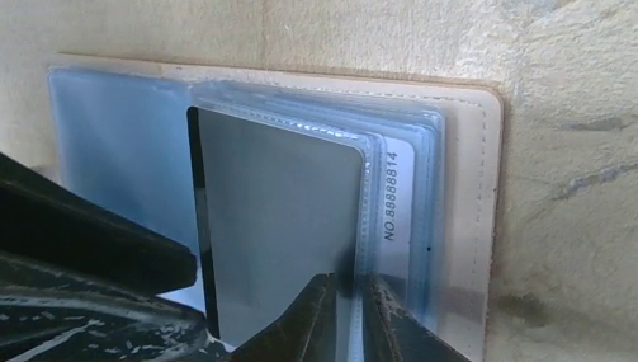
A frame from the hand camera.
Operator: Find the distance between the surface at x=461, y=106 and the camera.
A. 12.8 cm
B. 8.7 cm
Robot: A
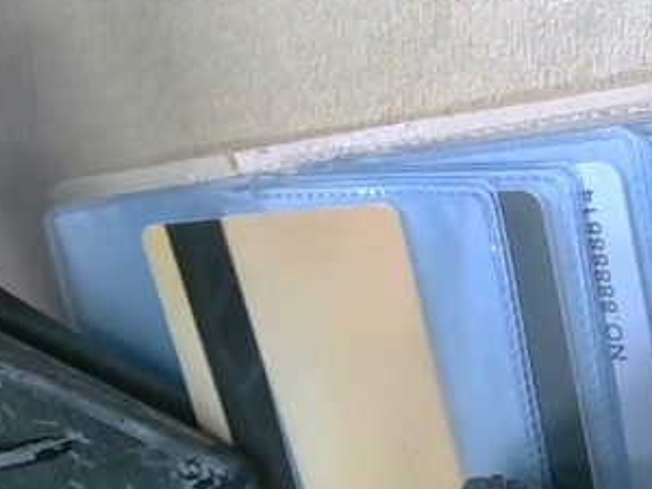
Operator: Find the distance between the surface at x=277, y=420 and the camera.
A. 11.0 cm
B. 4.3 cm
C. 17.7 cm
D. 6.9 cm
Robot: C
